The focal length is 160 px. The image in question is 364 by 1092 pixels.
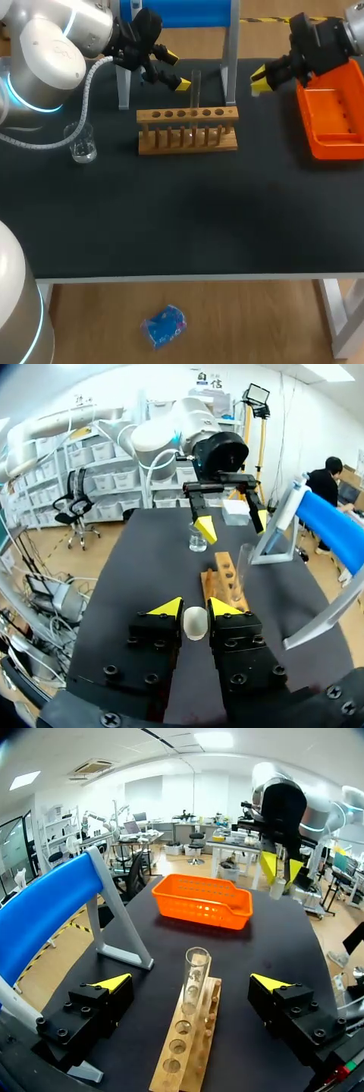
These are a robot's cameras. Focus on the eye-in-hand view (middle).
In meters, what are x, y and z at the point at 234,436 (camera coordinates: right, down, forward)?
(0.072, -0.159, 0.185)

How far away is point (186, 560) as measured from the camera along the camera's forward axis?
19.59 inches

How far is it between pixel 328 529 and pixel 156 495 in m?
2.202

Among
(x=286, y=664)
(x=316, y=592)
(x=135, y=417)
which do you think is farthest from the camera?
(x=135, y=417)

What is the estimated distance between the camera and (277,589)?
14.91 inches

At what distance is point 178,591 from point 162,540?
0.791 feet

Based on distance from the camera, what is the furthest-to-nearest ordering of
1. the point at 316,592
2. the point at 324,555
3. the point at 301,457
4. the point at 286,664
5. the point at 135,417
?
1. the point at 301,457
2. the point at 324,555
3. the point at 135,417
4. the point at 316,592
5. the point at 286,664

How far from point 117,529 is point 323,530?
7.434 feet

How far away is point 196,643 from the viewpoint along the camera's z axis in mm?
294

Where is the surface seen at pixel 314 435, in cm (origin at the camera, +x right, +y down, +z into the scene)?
(225.9, -195.1, 152.8)

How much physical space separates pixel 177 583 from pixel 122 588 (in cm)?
15.5

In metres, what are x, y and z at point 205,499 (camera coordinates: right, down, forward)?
(0.328, -0.653, 2.157)

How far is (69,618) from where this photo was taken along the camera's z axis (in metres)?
0.854

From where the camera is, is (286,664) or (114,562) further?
(114,562)

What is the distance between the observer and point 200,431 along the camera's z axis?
0.240 m

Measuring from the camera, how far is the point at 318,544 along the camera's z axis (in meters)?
1.679

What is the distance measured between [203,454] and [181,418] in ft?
0.516

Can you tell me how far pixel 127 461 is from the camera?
2.026 metres

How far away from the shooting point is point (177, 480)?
189.3 cm

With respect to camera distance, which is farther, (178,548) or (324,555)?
(324,555)

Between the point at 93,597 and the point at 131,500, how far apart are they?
187.7 cm

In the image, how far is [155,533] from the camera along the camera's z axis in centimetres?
63.2
